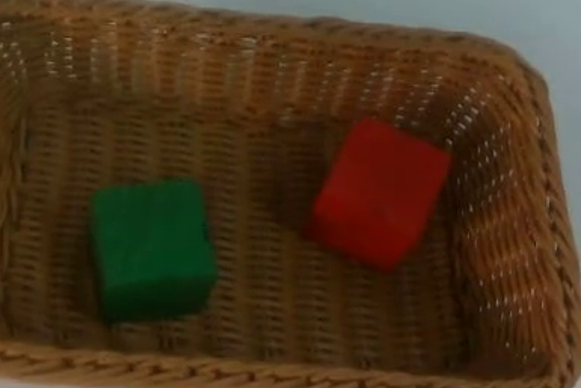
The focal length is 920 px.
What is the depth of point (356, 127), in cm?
44.2
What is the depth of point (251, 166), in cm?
48.8
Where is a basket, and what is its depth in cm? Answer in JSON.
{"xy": [236, 376], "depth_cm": 37.9}
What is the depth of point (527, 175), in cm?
44.6
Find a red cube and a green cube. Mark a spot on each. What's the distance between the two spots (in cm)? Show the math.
Red cube: pixel (381, 192), depth ≈ 42.8 cm
Green cube: pixel (153, 249), depth ≈ 40.2 cm
Offset across the image ≈ 10.8 cm
Depth offset = 42.8 - 40.2 = 2.6 cm
Straight-line distance = √(offset across the image² + depth offset²) = √(10.8² + 2.6²) = 11.1 cm
